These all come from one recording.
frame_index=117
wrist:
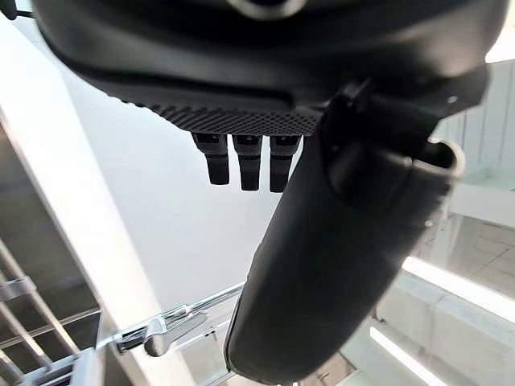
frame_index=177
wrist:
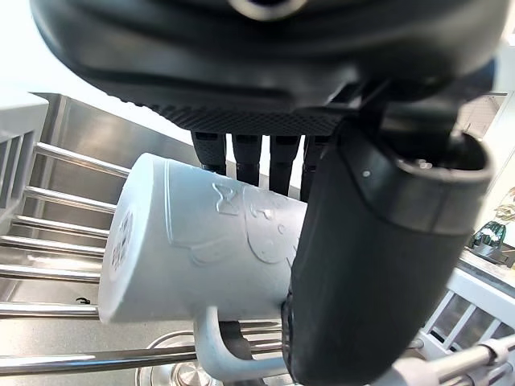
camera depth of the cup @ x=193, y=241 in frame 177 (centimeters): 7.9
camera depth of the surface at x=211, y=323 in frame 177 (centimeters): 8.3
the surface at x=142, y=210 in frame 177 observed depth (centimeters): 7.6
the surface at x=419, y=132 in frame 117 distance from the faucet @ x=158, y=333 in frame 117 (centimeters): 53.2
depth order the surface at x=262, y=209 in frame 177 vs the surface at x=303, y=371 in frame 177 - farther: surface at x=262, y=209 in frame 177
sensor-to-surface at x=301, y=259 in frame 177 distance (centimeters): 6.2
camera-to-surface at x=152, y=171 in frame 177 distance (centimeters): 8.2
